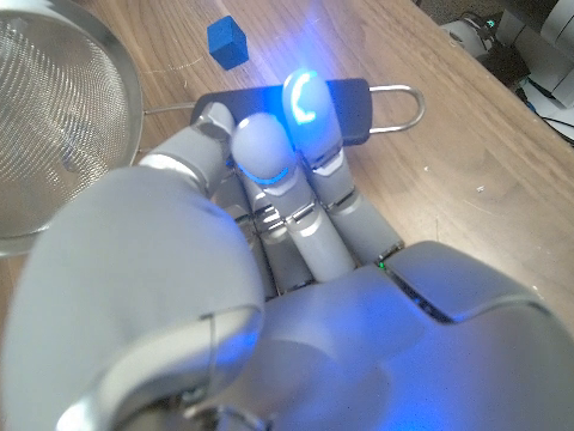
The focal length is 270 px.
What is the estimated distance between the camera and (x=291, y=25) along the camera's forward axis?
0.788ft

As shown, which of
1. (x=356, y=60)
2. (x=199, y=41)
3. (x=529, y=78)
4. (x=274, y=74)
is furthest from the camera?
(x=529, y=78)

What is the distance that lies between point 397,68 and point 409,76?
11mm

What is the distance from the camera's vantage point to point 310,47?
0.753 feet

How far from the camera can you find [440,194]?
17.5cm

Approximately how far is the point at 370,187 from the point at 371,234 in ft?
0.35

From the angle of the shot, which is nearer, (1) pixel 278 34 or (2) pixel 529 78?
(1) pixel 278 34

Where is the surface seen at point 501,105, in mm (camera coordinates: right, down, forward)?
(135, -63, 166)

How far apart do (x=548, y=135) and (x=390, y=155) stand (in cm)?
8.8

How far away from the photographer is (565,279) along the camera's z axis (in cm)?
14.4

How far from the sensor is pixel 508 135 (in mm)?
163

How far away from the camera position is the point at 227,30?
23.6 centimetres

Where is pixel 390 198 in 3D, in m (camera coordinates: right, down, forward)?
(0.073, -0.011, 0.188)

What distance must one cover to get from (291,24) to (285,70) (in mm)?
39

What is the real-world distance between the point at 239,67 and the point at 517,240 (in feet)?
0.83

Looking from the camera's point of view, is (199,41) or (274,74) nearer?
(274,74)

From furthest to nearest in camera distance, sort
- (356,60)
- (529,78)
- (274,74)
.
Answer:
(529,78)
(274,74)
(356,60)

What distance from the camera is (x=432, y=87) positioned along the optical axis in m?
0.18

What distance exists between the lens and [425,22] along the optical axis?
0.19 metres

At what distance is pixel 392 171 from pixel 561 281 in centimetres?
10.9

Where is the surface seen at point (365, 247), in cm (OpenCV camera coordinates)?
(2.8, 1.1, 9.6)

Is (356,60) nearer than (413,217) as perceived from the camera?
No

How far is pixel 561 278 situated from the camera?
14.5cm
